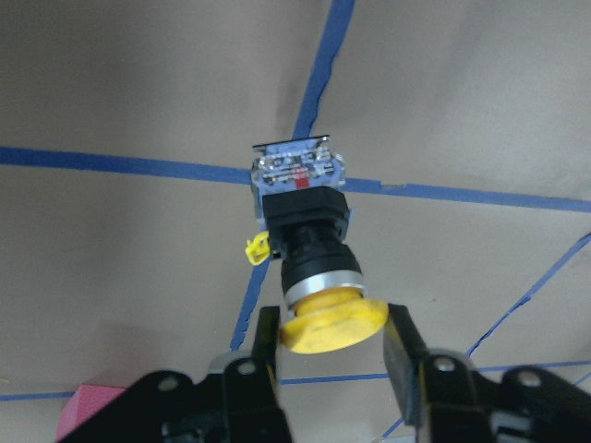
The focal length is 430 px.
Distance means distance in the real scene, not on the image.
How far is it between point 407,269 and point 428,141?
4.34 inches

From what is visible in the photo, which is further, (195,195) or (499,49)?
(195,195)

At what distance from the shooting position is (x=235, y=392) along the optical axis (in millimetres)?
97

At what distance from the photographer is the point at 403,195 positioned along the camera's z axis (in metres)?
0.240

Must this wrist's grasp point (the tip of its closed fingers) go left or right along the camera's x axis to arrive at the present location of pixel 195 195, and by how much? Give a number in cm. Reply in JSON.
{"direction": "left", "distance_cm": 6.4}

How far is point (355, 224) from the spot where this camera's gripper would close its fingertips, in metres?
0.100

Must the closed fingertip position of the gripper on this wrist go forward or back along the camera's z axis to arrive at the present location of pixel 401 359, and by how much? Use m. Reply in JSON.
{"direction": "back", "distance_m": 0.032}

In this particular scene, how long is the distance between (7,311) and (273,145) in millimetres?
200

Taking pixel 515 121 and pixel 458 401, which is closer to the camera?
pixel 458 401

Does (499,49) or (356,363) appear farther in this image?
(356,363)

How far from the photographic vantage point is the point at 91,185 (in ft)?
0.643

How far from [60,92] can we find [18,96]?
1.5cm

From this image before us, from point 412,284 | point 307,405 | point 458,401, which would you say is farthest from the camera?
point 307,405

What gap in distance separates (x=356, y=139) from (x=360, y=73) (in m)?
0.034

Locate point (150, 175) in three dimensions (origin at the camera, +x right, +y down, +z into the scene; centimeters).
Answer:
(-7.0, -2.0, 19.8)

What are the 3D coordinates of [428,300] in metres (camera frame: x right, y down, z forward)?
(0.097, 0.062, 0.334)

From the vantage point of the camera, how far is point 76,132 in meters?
0.175

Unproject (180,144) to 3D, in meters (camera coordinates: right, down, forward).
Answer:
(-0.053, -0.033, 0.189)

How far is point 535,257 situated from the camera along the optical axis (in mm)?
317

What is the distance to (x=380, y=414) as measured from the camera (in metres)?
0.521

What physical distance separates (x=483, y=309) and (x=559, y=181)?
145 mm

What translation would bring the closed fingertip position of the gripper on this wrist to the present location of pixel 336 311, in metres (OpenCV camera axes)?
(-0.001, -0.011, -0.029)

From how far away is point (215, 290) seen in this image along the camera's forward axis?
27.2cm

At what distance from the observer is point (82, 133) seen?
0.176 meters

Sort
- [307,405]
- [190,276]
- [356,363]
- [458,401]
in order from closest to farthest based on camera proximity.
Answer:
1. [458,401]
2. [190,276]
3. [356,363]
4. [307,405]

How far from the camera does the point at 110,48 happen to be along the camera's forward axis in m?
0.154

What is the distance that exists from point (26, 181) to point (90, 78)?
0.202 ft
